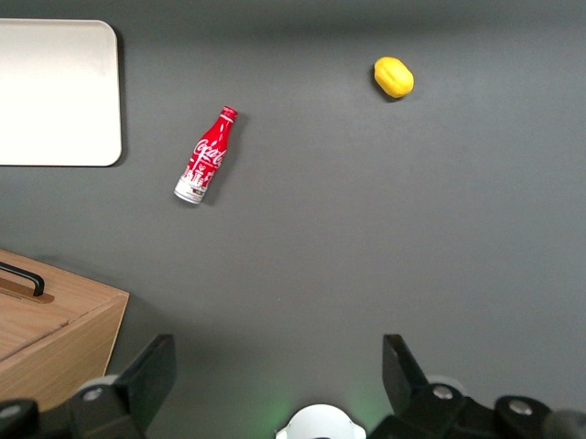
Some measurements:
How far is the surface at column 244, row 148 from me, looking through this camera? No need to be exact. 0.69 m.
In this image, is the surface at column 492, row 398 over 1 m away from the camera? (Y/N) N.
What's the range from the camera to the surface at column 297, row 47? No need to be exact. 0.67 m.
